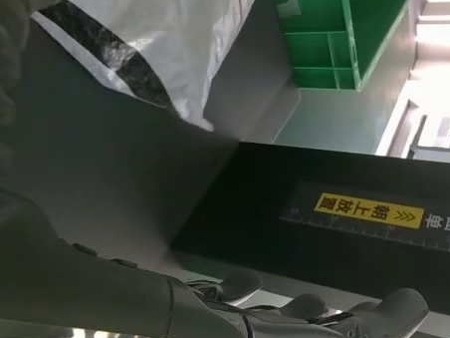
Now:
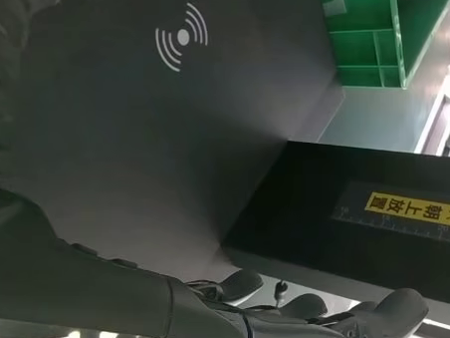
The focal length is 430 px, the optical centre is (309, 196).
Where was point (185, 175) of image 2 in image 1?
[128, 176]
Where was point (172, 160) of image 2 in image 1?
[114, 160]
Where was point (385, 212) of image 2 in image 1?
[334, 213]
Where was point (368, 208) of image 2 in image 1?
[318, 209]
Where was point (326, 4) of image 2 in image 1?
[280, 5]
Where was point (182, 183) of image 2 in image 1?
[125, 185]
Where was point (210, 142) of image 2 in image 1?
[156, 142]
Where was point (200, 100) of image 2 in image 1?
[144, 99]
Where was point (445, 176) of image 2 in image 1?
[393, 177]
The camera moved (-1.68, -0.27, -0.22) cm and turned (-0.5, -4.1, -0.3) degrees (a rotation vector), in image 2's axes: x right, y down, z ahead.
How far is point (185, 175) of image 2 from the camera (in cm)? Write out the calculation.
Match in image 1: (128, 176)
Lens distortion: small
Corrected for the turn = (128, 176) rotated by (0.5, 4.1, 0.3) degrees = (163, 172)
Disparity in x = 163 - 185 = -22 px
Pixels from centre = 163 - 309 = -146 px
Depth = (focal length * move right - pixels from centre * move ahead) / disparity = (430 * (-1.68) - (-146) * (-0.22)) / (-22) = (-722.4 - 32.12) / (-22) = -754.52 / (-22) = 34.3 cm
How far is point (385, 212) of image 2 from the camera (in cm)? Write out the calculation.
Match in image 1: (334, 213)
Lens distortion: small
Corrected for the turn = (334, 213) rotated by (0.5, 4.1, 0.3) degrees = (365, 210)
Disparity in x = 365 - 385 = -20 px
Pixels from centre = 365 - 309 = 56 px
Depth = (focal length * move right - pixels from centre * move ahead) / disparity = (430 * (-1.68) - 56 * (-0.22)) / (-20) = (-722.4 - (-12.32)) / (-20) = -710.08 / (-20) = 35.5 cm
